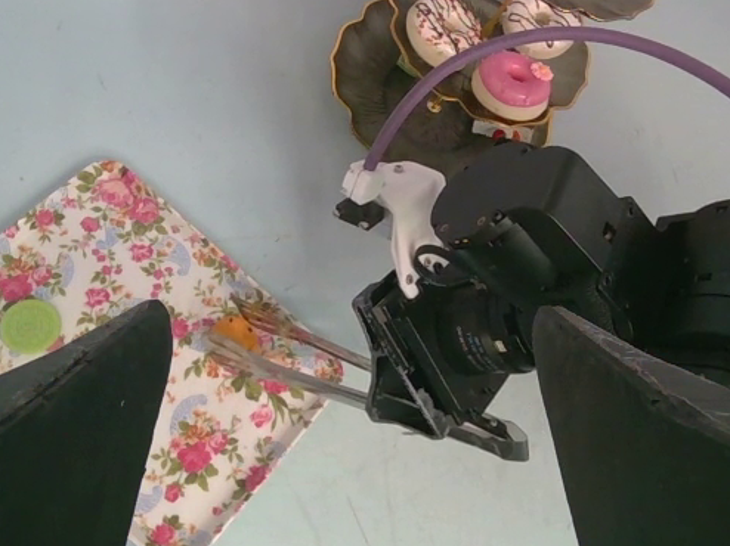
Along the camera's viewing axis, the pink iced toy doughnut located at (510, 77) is 55 cm out.
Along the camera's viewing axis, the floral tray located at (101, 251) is 55 cm out.
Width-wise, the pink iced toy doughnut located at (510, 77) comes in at 7 cm.
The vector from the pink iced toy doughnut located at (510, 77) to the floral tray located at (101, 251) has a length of 38 cm.
